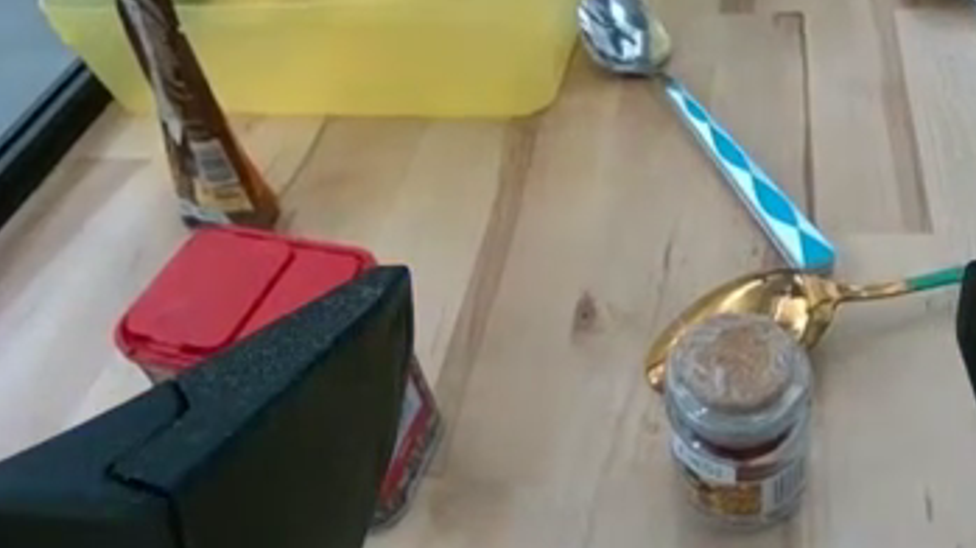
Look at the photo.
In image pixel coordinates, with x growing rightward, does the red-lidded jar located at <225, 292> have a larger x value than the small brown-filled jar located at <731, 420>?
no
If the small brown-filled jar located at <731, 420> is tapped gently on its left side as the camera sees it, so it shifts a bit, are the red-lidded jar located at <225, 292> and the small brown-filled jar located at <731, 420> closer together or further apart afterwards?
further apart
